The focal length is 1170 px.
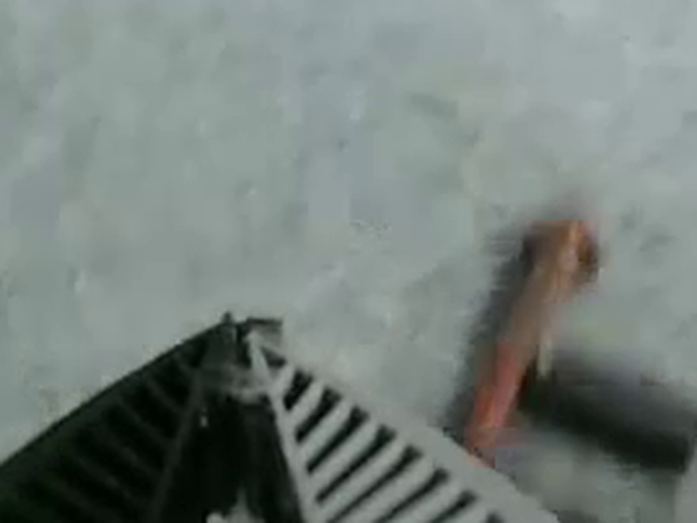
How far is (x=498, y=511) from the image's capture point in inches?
3.90

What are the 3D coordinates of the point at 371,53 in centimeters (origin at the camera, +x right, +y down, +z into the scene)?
(0.7, -6.2, 34.1)

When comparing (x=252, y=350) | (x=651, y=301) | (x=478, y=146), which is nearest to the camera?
(x=252, y=350)

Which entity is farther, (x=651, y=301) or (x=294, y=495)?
(x=651, y=301)

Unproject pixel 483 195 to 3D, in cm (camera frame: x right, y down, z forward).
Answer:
(3.6, -1.8, 30.9)

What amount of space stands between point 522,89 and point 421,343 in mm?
107

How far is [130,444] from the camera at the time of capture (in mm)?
112

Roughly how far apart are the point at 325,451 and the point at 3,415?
14.2 cm

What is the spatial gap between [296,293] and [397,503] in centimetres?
17.3

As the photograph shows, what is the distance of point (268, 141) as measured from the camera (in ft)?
1.008

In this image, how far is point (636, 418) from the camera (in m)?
0.255

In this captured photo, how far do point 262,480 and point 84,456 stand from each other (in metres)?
0.018

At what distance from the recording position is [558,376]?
261 millimetres

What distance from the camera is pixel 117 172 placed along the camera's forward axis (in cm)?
28.8

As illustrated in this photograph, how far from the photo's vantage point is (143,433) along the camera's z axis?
0.112 m

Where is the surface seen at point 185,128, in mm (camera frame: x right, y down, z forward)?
(-43, -35, 304)

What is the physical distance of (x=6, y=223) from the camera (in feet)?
0.884

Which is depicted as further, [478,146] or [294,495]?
[478,146]

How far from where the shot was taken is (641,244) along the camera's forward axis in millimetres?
307

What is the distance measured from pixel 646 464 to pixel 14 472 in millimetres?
182

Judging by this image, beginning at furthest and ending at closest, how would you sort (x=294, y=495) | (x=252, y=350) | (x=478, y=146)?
(x=478, y=146) > (x=252, y=350) > (x=294, y=495)

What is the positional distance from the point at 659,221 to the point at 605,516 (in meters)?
0.097

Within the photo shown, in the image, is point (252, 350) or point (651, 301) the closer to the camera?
point (252, 350)
